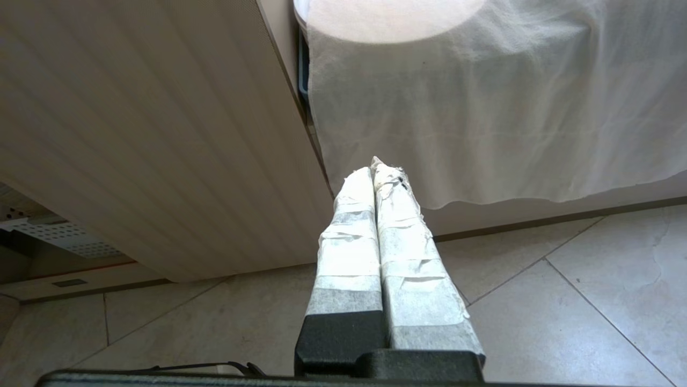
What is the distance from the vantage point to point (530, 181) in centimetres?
52.2

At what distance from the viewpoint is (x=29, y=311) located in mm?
827

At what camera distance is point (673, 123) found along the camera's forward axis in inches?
17.54

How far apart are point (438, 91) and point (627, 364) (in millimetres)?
563

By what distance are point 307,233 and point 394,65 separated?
34.2 centimetres

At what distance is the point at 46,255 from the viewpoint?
2.706ft

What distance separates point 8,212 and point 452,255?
87.3 centimetres

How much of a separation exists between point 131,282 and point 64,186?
407 millimetres

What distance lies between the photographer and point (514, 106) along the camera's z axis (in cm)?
40.9

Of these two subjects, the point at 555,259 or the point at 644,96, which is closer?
the point at 644,96

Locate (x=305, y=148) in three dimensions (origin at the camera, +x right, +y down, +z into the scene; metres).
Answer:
(-0.048, -0.061, 0.430)

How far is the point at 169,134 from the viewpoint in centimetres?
39.5

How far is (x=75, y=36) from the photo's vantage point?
0.953 feet

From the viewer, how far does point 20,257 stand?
80.6cm

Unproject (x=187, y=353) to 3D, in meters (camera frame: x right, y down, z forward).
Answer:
(-0.326, 0.327, 0.707)

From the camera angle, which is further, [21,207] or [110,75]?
[21,207]

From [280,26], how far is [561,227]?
26.43 inches

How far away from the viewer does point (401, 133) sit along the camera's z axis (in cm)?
43.2

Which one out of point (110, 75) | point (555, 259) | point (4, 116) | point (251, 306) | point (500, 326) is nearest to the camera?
point (110, 75)

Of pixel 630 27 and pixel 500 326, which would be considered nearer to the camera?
pixel 630 27

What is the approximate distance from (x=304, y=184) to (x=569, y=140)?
0.368m

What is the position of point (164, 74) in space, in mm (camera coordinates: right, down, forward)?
(-174, -119, 329)

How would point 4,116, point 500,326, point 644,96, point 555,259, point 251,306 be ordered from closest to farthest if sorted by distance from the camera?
point 4,116 < point 644,96 < point 500,326 < point 555,259 < point 251,306
